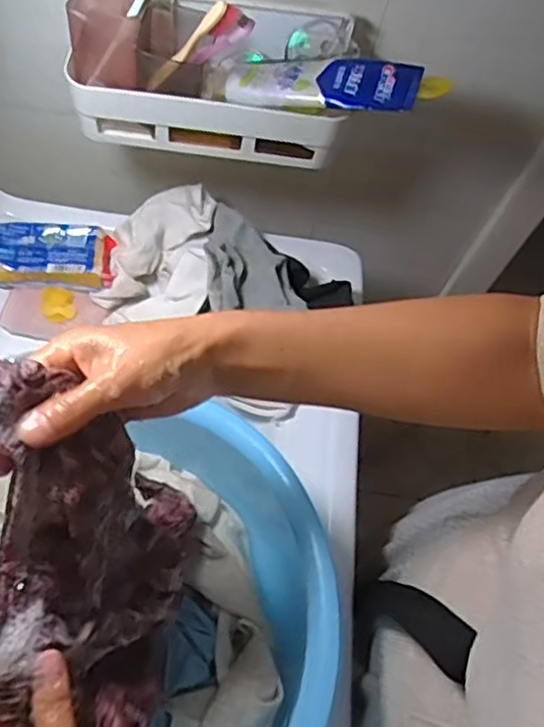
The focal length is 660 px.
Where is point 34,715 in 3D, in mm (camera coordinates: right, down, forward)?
(-123, 182, 337)

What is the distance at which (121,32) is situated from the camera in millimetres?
532

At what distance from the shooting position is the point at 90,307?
68.7cm

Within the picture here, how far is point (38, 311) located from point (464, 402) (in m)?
0.458

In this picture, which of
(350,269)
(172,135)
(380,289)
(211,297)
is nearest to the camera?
(172,135)

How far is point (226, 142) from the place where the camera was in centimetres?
60.5

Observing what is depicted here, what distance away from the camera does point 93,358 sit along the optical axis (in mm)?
369

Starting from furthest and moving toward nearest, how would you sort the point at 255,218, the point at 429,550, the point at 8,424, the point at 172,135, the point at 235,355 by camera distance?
the point at 255,218 → the point at 172,135 → the point at 429,550 → the point at 235,355 → the point at 8,424

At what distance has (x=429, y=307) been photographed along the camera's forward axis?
407 mm

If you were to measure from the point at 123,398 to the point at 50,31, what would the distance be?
45.5 cm

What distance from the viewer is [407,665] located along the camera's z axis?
0.473 metres

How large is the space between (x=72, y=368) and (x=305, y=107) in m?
0.327

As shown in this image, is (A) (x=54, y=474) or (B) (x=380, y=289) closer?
(A) (x=54, y=474)

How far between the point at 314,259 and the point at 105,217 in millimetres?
238

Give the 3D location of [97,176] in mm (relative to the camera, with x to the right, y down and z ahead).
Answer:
(-217, -232, 790)

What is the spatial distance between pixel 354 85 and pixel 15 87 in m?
0.374

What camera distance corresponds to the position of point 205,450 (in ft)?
2.074

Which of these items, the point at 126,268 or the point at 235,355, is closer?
the point at 235,355

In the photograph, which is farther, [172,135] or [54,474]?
[172,135]

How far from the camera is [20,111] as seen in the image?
0.707m

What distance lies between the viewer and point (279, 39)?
2.021 feet

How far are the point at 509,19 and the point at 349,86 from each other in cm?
21.9

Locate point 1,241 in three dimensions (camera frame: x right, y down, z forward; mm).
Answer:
(-285, -129, 663)
